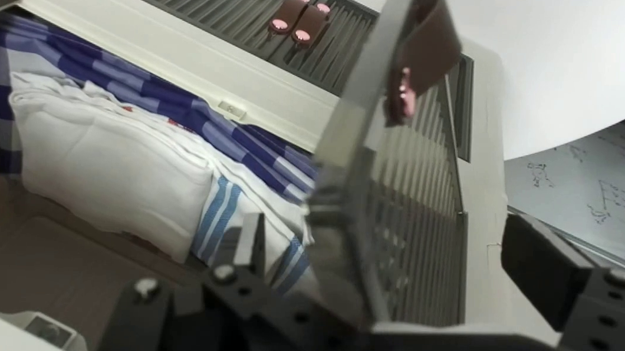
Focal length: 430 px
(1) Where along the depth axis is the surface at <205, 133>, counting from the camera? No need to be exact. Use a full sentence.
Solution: Relative to the camera, the surface at <205, 133> sits at a depth of 358 millimetres.
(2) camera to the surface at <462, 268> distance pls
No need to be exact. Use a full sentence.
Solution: The depth of the surface at <462, 268> is 283 millimetres.
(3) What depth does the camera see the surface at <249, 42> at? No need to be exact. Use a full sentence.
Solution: The depth at the surface at <249, 42> is 382 millimetres.
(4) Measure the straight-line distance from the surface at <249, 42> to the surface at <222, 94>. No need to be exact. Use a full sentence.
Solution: distance from the surface at <249, 42> to the surface at <222, 94> is roughly 81 millimetres
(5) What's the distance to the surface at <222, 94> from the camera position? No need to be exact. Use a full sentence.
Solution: Along the camera's viewing axis, the surface at <222, 94> is 325 millimetres out.
